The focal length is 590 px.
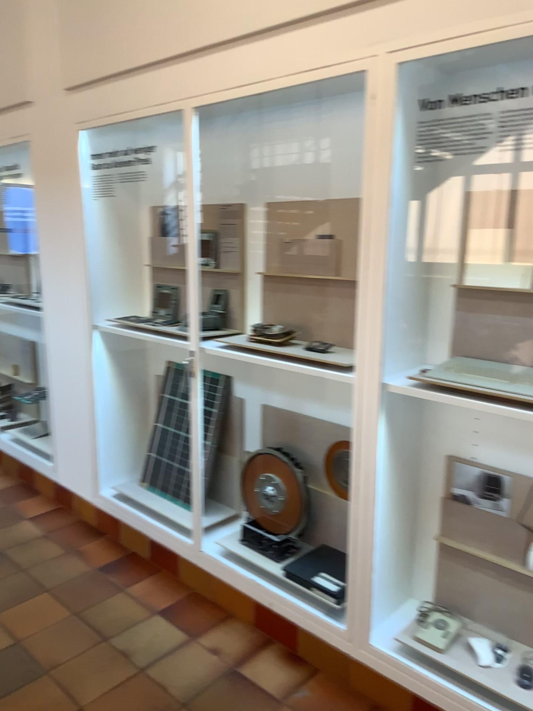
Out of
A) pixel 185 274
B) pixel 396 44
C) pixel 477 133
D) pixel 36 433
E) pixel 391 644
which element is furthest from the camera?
pixel 36 433

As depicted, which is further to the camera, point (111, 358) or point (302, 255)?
point (111, 358)

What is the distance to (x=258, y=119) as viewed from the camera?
2623mm

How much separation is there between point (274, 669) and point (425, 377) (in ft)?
4.20

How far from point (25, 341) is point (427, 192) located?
11.6 feet

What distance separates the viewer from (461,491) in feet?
7.11

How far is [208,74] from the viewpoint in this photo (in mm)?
2270

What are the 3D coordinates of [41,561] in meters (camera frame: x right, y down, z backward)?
(-1.12, 1.07, -2.95)

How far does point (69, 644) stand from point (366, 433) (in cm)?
148

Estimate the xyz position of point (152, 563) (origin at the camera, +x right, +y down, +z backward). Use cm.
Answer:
(-56, 107, -292)

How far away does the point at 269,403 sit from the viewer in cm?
278

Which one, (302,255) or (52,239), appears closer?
(302,255)

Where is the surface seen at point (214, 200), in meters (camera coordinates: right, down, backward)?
(-0.25, -0.72, -2.88)

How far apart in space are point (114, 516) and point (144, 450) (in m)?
0.44

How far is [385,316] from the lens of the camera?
6.28 feet

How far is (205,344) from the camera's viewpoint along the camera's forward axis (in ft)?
8.41

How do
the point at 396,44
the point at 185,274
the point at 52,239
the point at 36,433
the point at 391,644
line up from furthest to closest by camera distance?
the point at 36,433, the point at 52,239, the point at 185,274, the point at 391,644, the point at 396,44

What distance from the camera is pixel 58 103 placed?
303cm

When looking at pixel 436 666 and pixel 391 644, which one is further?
pixel 391 644

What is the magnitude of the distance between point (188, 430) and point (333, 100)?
1.52 metres

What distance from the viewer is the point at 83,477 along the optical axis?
3.43 m

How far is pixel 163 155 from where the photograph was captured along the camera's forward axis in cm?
315

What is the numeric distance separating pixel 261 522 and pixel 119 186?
192 cm
